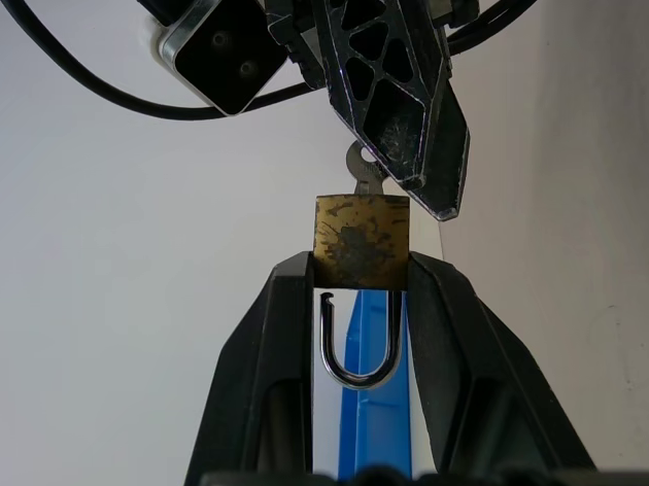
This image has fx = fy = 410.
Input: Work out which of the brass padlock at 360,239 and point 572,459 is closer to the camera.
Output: Point 572,459
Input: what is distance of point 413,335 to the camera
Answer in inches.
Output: 3.8 inches
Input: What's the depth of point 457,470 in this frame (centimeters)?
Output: 7.0 centimeters
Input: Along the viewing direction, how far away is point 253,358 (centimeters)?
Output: 6.6 centimeters
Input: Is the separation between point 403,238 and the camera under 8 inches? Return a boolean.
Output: True
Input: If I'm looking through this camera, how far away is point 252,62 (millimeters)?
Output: 164 millimeters
